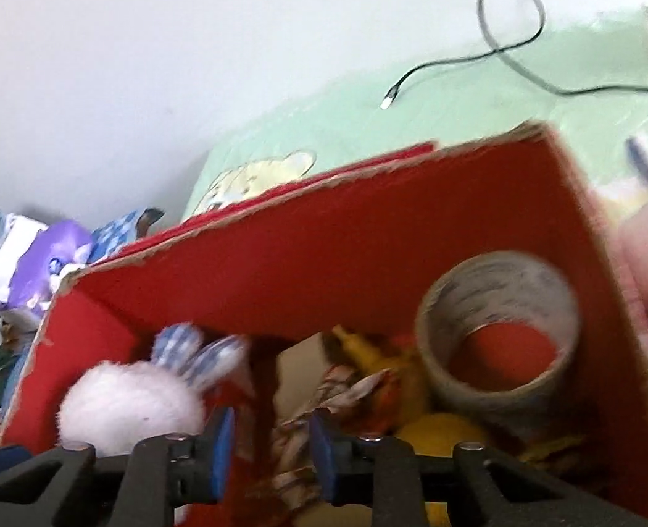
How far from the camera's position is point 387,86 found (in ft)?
1.68

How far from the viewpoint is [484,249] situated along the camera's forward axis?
22.7cm

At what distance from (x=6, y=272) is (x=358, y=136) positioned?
0.49m

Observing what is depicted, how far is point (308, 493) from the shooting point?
0.20 meters

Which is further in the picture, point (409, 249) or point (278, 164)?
point (278, 164)

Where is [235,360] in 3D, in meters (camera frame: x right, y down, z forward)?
(-0.051, 0.055, 0.257)

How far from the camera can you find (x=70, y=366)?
0.25 metres

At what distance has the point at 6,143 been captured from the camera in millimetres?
608

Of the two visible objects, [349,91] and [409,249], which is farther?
[349,91]

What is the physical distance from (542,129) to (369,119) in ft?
1.08

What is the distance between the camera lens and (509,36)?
48.0 cm

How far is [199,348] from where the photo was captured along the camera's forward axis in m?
0.28

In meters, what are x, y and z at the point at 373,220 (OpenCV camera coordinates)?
(0.023, -0.021, 0.218)

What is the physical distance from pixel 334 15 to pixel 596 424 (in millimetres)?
491

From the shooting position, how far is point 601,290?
0.14 metres

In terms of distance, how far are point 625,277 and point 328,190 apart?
5.20 inches

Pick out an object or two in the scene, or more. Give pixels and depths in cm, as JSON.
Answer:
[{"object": "bunny", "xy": [131, 413], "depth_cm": 19.4}]

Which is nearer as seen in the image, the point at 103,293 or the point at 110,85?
the point at 103,293
